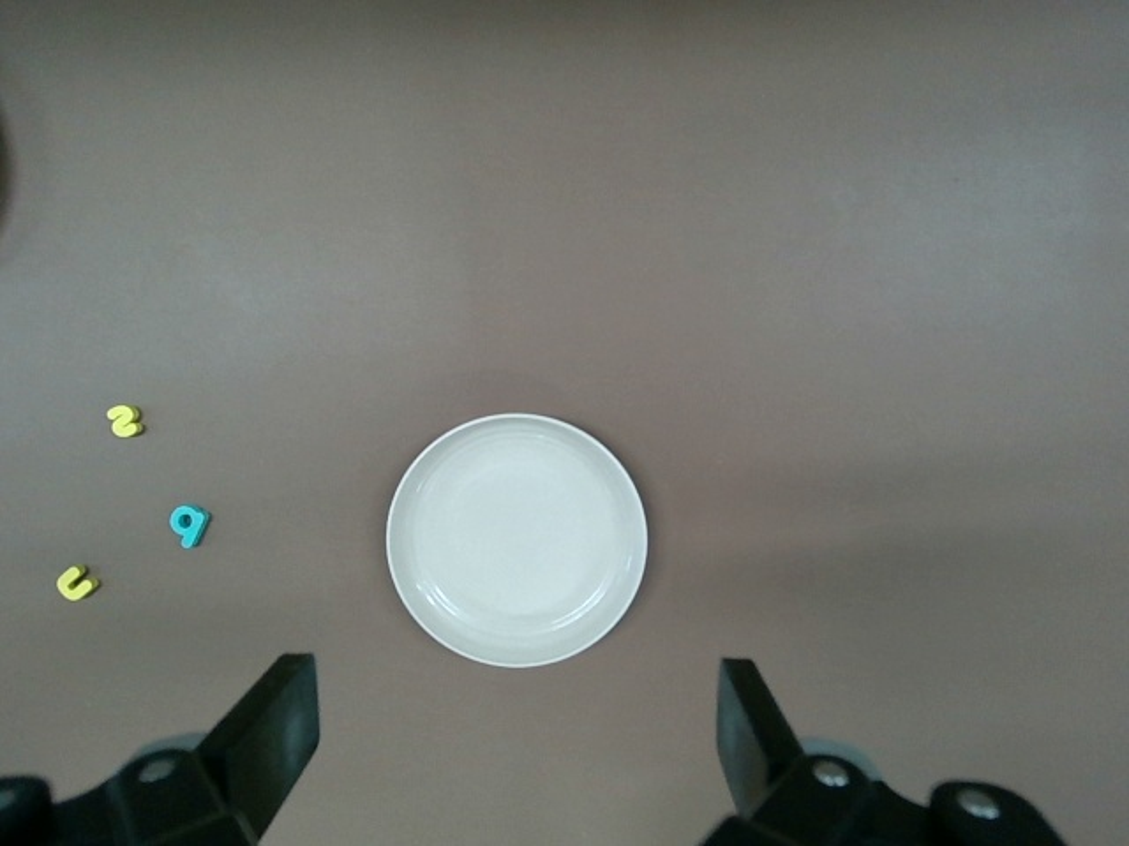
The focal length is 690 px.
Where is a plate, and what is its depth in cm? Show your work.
Pixel: (515, 519)
Opposite edges: (387, 541), (646, 541)
Size in the image = 646 - 387 = 259 px
True size ≈ 19.9 cm
Depth = focal length · true size / size in the image = 690 · 19.9 / 259 = 53.0 cm
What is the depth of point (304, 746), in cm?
14.3
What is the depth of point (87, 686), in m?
0.561
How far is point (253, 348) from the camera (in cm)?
53.1
